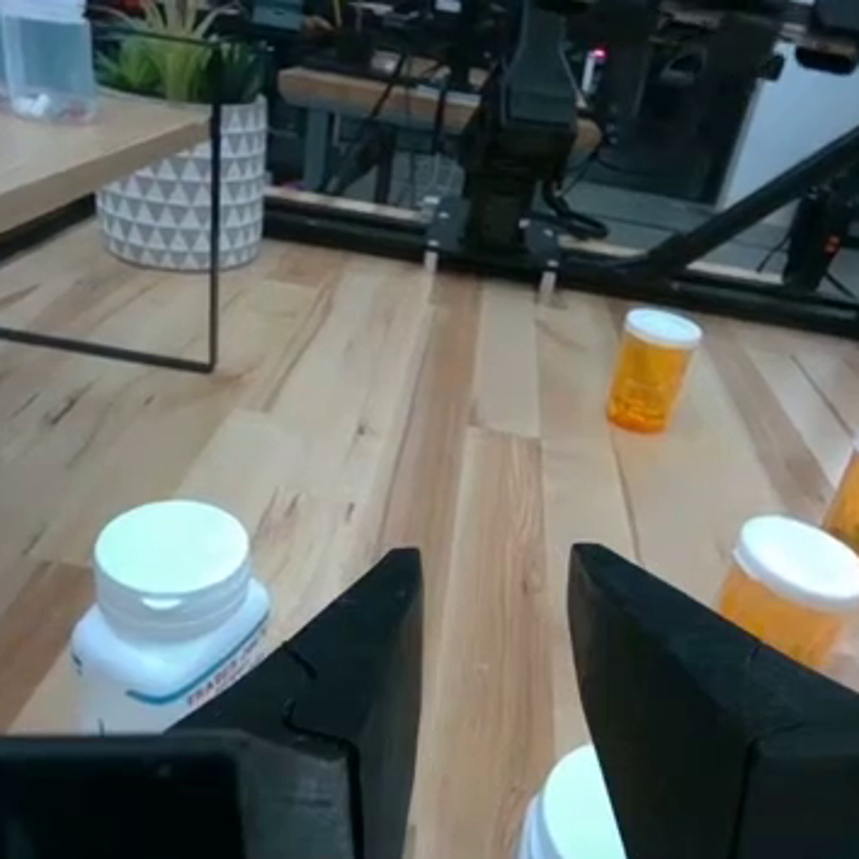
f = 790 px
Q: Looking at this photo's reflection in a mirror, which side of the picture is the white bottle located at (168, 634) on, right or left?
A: Right
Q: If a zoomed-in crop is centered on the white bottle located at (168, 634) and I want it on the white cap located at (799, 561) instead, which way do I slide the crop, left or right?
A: Right
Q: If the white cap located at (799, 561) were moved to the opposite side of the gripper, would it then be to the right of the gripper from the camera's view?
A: No
